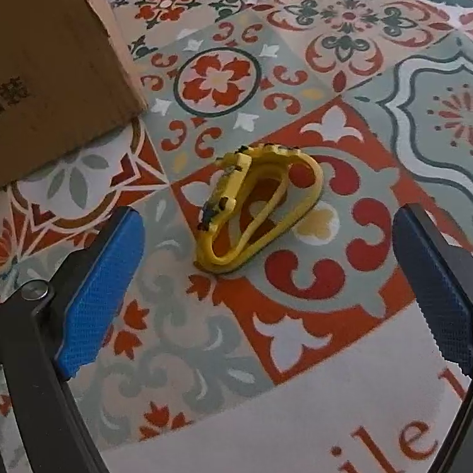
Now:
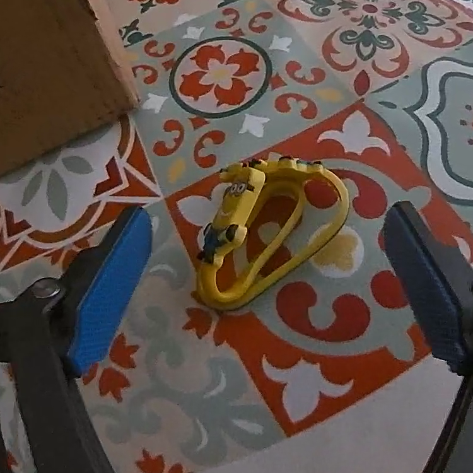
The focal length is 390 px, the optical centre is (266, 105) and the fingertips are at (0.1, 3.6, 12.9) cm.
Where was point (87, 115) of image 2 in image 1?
[103, 119]
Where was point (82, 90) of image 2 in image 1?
[98, 98]
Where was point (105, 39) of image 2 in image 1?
[117, 54]
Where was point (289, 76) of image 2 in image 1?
[276, 79]
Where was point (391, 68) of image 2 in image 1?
[367, 67]
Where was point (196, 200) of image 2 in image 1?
[197, 185]
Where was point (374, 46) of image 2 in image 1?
[351, 49]
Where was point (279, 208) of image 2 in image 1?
[266, 188]
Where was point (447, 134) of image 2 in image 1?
[416, 122]
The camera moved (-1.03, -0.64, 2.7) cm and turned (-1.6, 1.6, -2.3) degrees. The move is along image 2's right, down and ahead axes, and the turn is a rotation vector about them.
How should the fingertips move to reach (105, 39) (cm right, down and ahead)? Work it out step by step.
In image 1: (117, 54)
Lens distortion: too large to triangulate
Depth by eye ≈ 13.9 cm
Right of the camera ≈ -6.2 cm
Down from the camera ≈ -2.6 cm
Offset = (right, down, depth) − fingertips = (-6.2, -2.6, 13.9) − (0.1, 3.6, 12.9) = (-6.3, -6.2, 1.0) cm
Would the fingertips close on that exact spot? no
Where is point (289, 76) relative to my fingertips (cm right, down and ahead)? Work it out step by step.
In image 1: (276, 79)
Lens distortion: small
With the camera's turn undone = (276, 79) rotated by (1.6, -1.6, 2.3) degrees = (266, 68)
Disparity in x = 266 − 289 = -23 px
Pixels from centre = 266 − 266 = 0 px
Depth = (focal length × move right − pixels from centre × move ahead) / disparity = (390 × (-1.03) − 0 × 2.7) / (-23) = (-401.7 − 0) / (-23) = -401.7 / (-23) = 17.5 cm
Right of the camera = (x − centre x) × depth / focal length = (289 − 266) × 17.5 / 390 = 1.0 cm
Down from the camera = (y − centre y) × depth / focal length = (76 − 105) × 17.5 / 390 = -1.3 cm
Offset = (right, down, depth) − fingertips = (1.0, -1.3, 17.5) − (0.1, 3.6, 12.9) = (0.9, -4.9, 4.6) cm
Would the fingertips close on that exact spot? no
